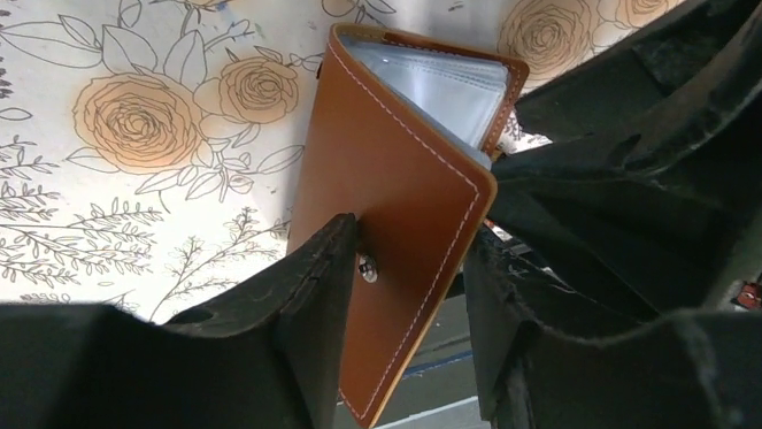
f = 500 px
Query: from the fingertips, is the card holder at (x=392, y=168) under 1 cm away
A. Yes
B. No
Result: B
